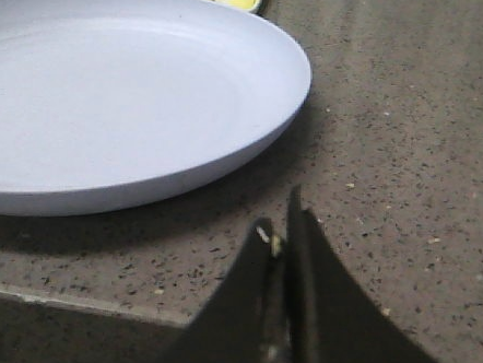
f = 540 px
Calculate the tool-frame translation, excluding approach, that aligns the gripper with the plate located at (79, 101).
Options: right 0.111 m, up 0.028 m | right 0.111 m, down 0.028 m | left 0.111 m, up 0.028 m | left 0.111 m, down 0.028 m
left 0.111 m, down 0.028 m
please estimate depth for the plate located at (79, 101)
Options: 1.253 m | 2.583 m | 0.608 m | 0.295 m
0.295 m
